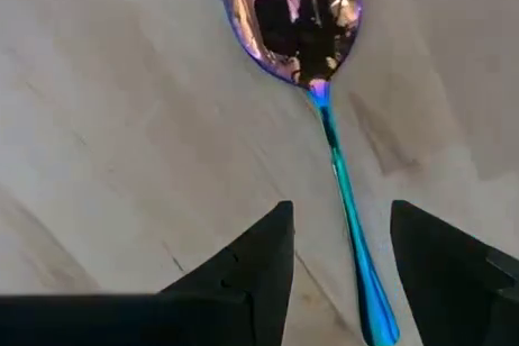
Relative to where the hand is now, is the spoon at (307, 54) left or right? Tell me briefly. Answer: Confirmed: left.
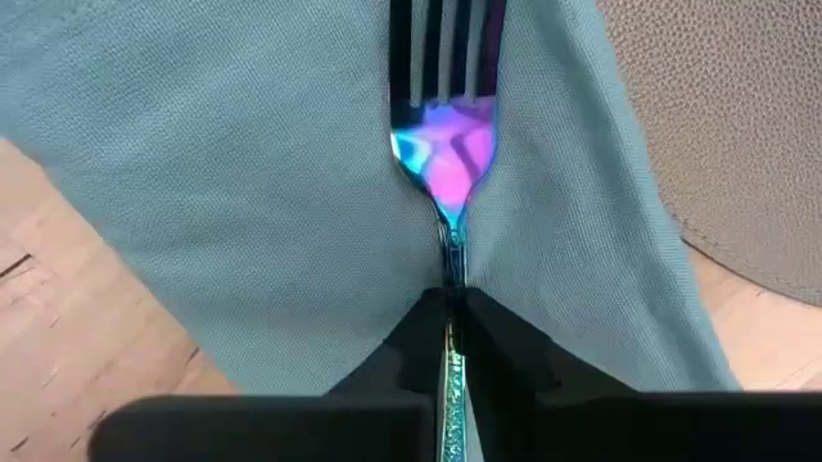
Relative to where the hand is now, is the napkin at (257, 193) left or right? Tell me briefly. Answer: Confirmed: left.
